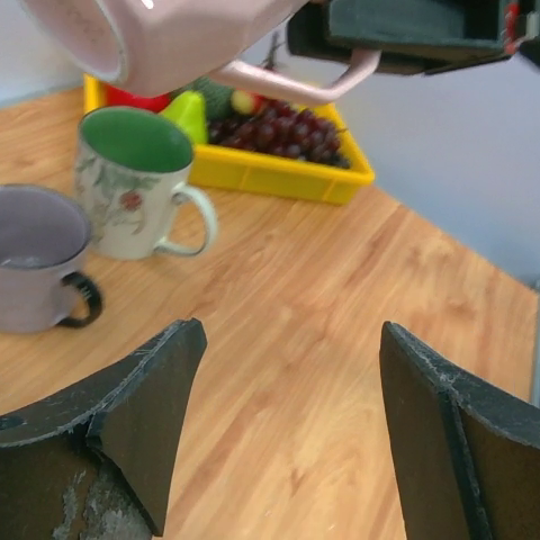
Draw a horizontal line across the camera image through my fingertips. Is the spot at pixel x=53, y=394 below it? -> yes
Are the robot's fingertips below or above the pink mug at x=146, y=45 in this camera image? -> below
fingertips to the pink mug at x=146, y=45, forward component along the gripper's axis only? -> 4.6 centimetres
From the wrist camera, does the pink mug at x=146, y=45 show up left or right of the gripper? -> left
